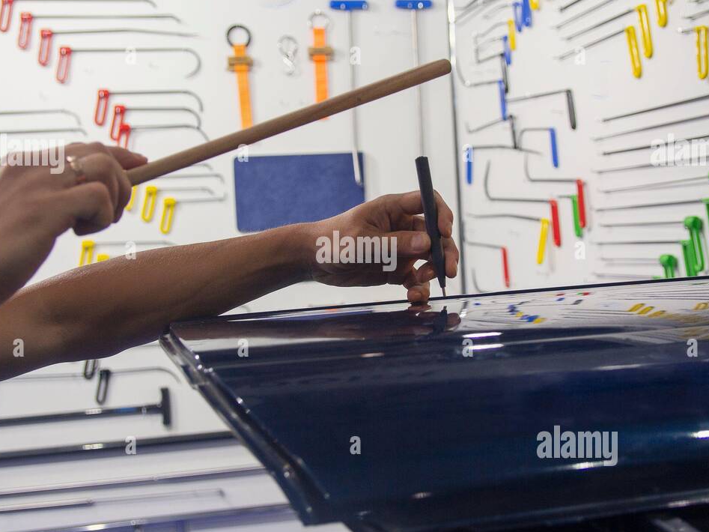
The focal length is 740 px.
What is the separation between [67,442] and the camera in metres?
2.28

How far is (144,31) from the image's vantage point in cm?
235

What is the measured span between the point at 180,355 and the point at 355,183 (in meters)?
1.91

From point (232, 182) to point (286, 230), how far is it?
4.88 feet

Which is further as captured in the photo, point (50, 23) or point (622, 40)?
point (50, 23)

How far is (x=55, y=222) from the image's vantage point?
1.89ft

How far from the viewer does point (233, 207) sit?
243 centimetres

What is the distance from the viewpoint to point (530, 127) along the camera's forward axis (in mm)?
2149

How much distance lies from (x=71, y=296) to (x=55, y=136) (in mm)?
1571

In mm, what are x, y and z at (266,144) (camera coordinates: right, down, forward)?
(-288, -397, 2446)

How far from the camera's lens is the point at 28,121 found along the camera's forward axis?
2307mm

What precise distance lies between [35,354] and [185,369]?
0.45 m

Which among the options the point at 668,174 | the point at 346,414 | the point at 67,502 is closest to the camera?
the point at 346,414

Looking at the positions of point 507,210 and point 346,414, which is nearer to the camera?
point 346,414

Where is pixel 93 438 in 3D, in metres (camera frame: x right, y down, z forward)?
(-0.81, 0.54, 2.29)

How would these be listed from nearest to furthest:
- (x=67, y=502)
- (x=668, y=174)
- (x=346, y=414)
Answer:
(x=346, y=414)
(x=668, y=174)
(x=67, y=502)

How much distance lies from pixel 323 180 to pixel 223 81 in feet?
1.49

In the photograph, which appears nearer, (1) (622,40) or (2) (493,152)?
(1) (622,40)

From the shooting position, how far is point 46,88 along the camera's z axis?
2.32 m

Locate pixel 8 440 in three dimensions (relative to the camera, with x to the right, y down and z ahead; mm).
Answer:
(-1056, 532, 2247)

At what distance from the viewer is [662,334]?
0.59 metres

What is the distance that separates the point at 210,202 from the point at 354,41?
71 cm

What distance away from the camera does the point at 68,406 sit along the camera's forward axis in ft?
7.48
